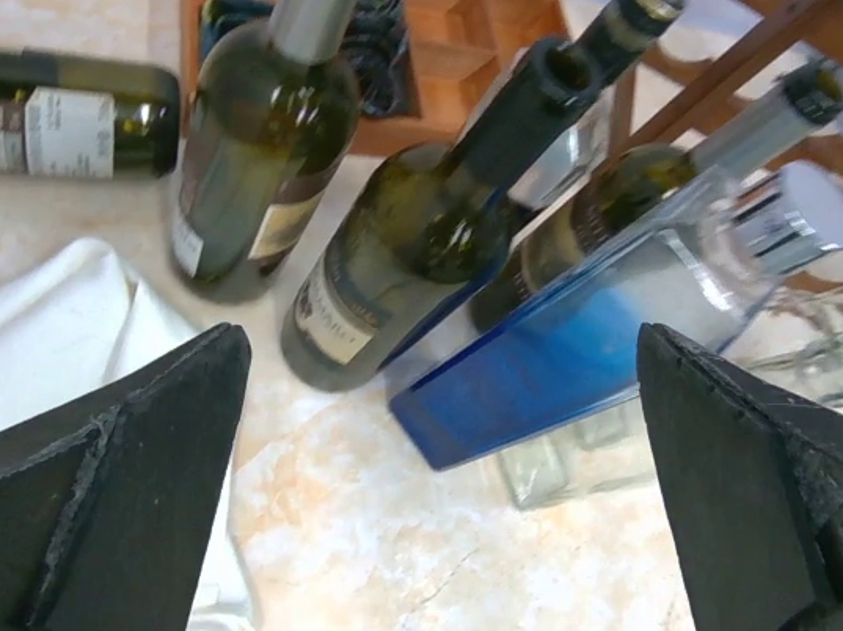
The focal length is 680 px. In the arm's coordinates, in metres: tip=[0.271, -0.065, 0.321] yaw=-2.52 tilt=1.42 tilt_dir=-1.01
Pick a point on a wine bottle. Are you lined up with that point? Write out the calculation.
Wine bottle: at (416, 247)
Going straight down, the gripper lands at: (243, 537)
Gap right in the picture: about 0.032 m
Gap up in the picture: about 0.093 m
Picture right, in the arm's axes = (cos(yaw), sin(yaw)) = (cos(-2.52), sin(-2.52)) = (-0.813, -0.582)
Picture up, in the arm's axes = (-sin(yaw), cos(yaw)) = (0.582, -0.813)
Move = gap right * picture right + gap up * picture up = 0.032 * (-0.813, -0.582) + 0.093 * (0.582, -0.813) = (0.028, -0.094) m
Target = tip + move = (0.271, -0.065) + (0.028, -0.094) = (0.299, -0.159) m
Distance to move = sqrt(0.028^2 + (-0.094)^2) = 0.098 m
Lined up (within 0.02 m)? 0.098 >= 0.02, so no
